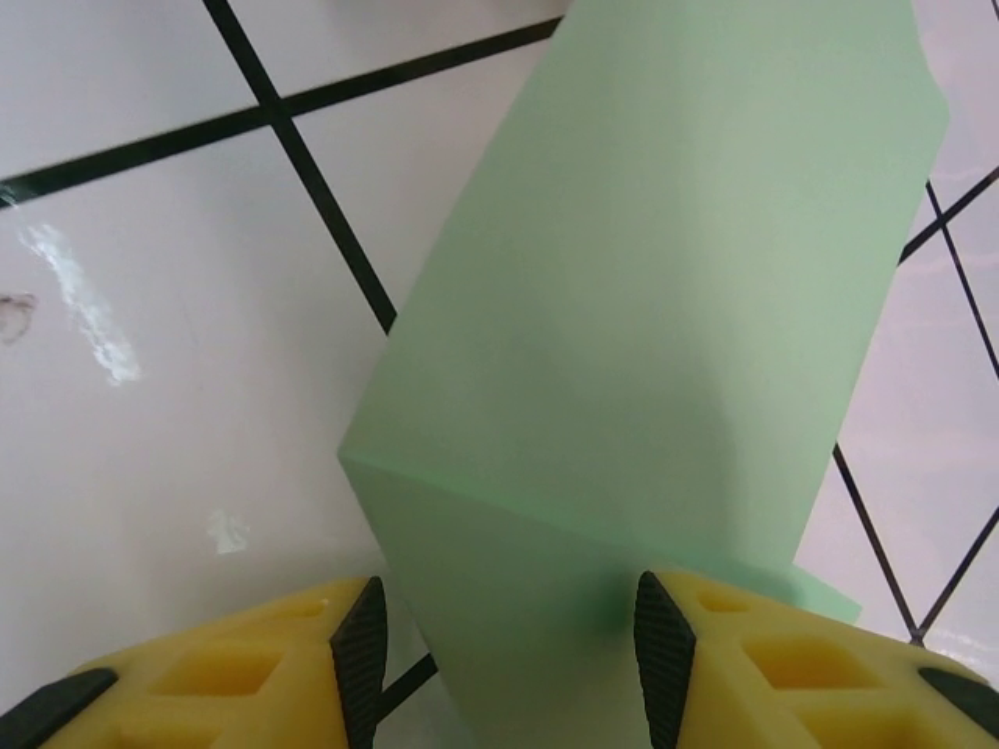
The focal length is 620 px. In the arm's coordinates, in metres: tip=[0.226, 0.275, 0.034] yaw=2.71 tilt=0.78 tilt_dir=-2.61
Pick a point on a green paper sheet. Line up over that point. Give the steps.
Green paper sheet: at (609, 394)
Going straight down, the gripper lands at: (453, 587)
Error right in the image ≈ 0.033 m
Error up in the image ≈ 0.036 m
Image right, in the arm's axes = (cos(yaw), sin(yaw)) = (cos(2.71), sin(2.71)) = (-0.908, 0.418)
Image up, in the arm's axes = (-sin(yaw), cos(yaw)) = (-0.418, -0.908)
Move = error right × image right + error up × image up = 0.033 × (-0.908, 0.418) + 0.036 × (-0.418, -0.908) = (-0.045, -0.019) m
New position = tip + move = (0.226, 0.275) + (-0.045, -0.019) = (0.181, 0.256) m
Distance to move = √((-0.045)² + (-0.019)²) = 0.049 m
Lined up before the move (within 0.02 m)? 0.049 ≥ 0.02, so no
